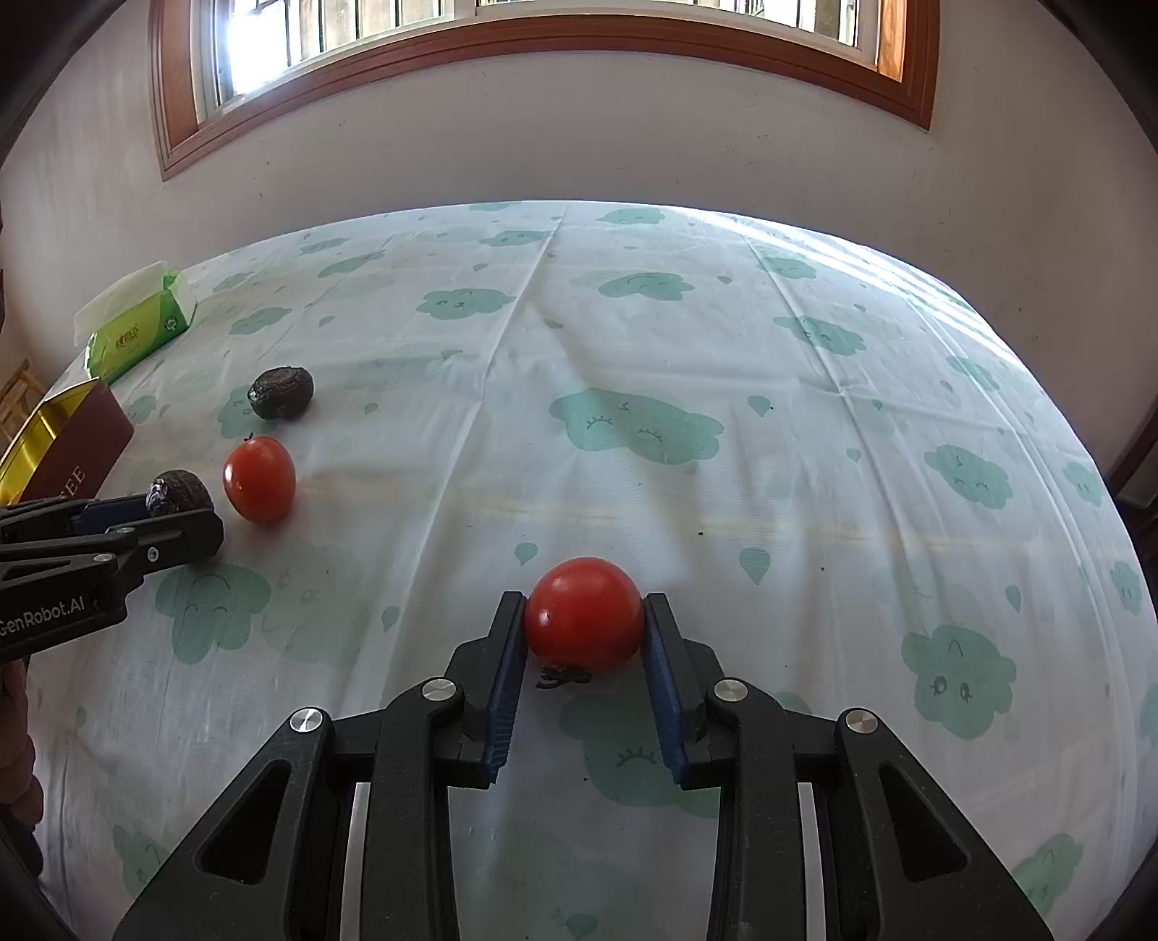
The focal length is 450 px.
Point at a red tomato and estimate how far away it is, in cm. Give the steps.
Pixel: (585, 614)
Opposite edges: (526, 610), (643, 617)
Apparent size = sqrt((643 - 526)^2 + (617 - 610)^2) = 117 px
Physical size: about 2.9 cm
Depth = focal length * physical size / apparent size = 450 * 2.9 / 117 = 11.2 cm
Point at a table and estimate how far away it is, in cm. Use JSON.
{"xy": [362, 434], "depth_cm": 18.1}
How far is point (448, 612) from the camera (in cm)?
12.9
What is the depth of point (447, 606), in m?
0.130
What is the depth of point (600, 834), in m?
0.088
